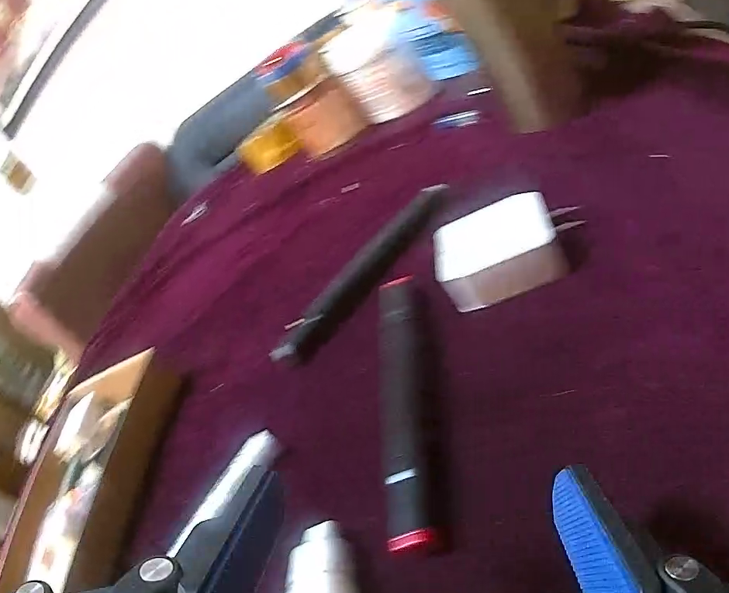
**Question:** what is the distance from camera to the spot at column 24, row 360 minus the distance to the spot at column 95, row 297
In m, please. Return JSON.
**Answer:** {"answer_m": 1.31}

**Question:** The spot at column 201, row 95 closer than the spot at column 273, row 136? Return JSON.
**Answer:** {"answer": false}

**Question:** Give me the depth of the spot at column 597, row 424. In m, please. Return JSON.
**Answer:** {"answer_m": 0.15}

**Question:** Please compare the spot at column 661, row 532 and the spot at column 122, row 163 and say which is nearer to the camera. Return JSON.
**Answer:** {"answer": "spot at column 661, row 532"}

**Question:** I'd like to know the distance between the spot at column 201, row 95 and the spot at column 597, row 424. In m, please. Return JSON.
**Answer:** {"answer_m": 2.02}

